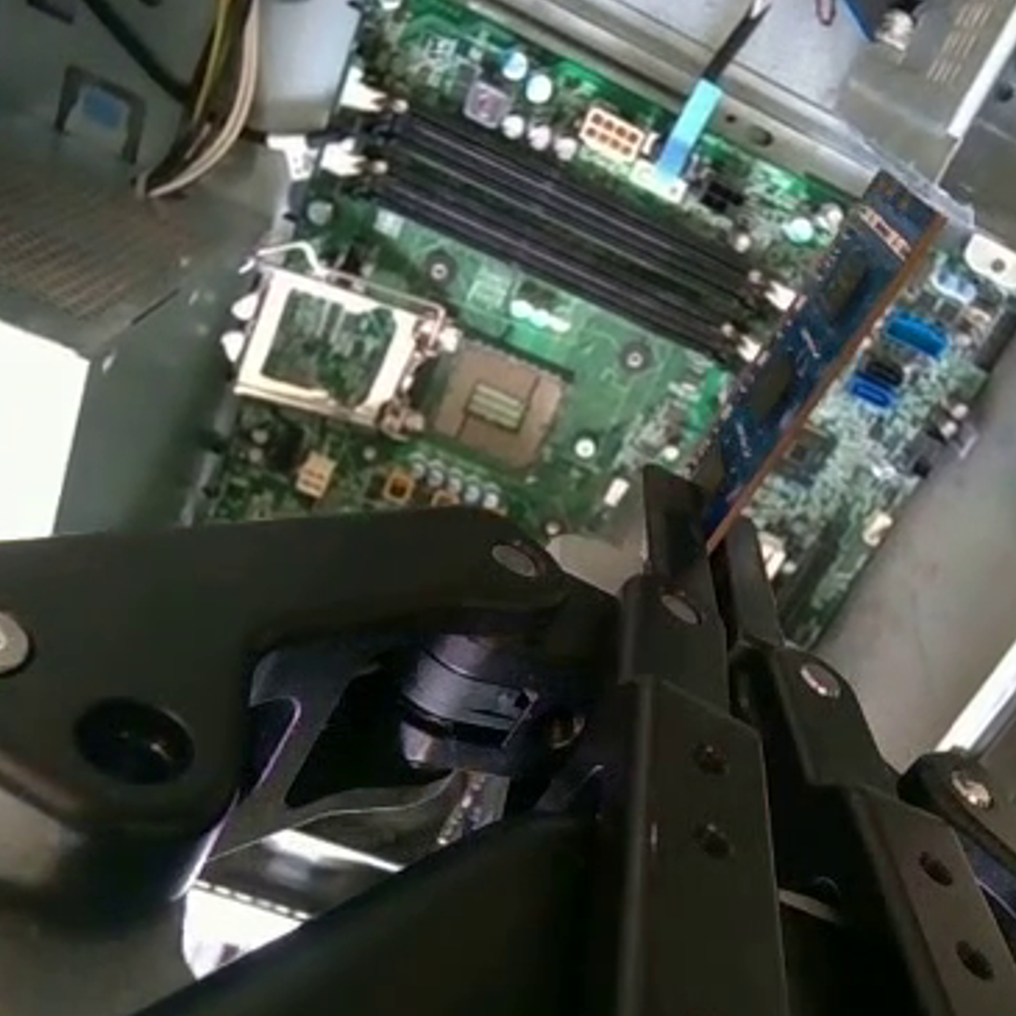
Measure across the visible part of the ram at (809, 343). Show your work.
True size: about 4.4 cm
Edges: (721, 468), (915, 196)
Apparent size = sqrt((915 - 721)^2 + (468 - 196)^2) = 334 px
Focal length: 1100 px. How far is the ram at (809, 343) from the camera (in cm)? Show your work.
Depth = focal length * true size / apparent size = 1100 * 4.4 / 334 = 14.5 cm
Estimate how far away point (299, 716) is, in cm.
9.3
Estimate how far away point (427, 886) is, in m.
0.076
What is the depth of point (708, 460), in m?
0.161
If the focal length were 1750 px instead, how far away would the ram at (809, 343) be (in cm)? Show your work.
Depth = focal length * true size / apparent size = 1750 * 4.4 / 334 = 23.1 cm
